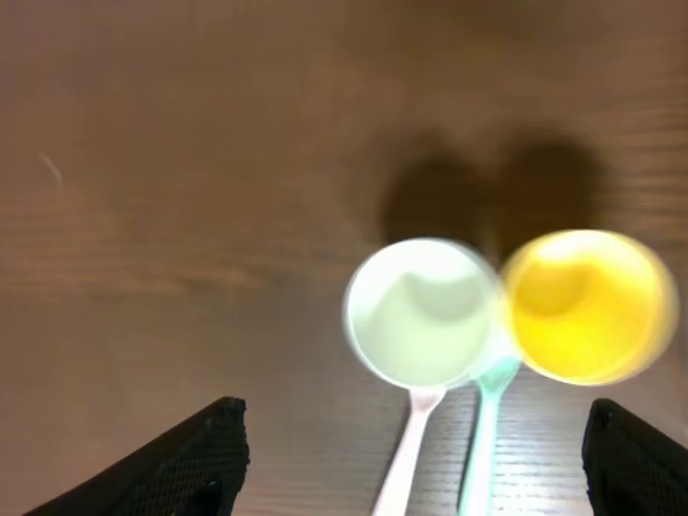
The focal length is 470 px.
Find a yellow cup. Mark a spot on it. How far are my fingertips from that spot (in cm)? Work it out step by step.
Where the fingertips would meet: at (403, 423), depth ≈ 9.5 cm
Yellow cup: at (592, 306), depth ≈ 28.8 cm
Ahead = object depth - fingertip depth = 28.8 - 9.5 = 19.3 cm
Right of the fingertips ≈ 11.5 cm
Down from the fingertips ≈ -0.5 cm
Total distance = √(ahead² + right² + down²) = √(19.3² + 11.5² + (-0.5)²) = 22.5 cm
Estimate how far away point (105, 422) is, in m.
0.344
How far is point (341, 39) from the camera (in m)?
0.300
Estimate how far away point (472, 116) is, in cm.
30.0
